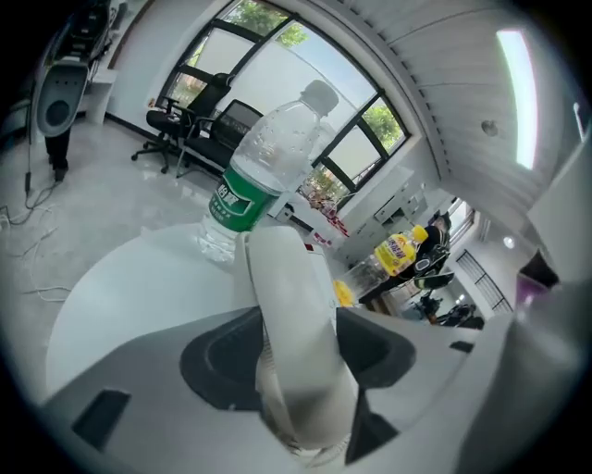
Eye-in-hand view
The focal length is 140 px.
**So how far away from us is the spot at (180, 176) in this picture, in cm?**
119.2 cm

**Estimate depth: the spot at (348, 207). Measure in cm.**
243.6 cm

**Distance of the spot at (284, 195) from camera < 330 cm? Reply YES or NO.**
YES

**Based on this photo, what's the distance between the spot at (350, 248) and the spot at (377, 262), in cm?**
219.6 cm

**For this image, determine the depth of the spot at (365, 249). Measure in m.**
2.391 m

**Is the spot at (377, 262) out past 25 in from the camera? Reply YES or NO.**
NO

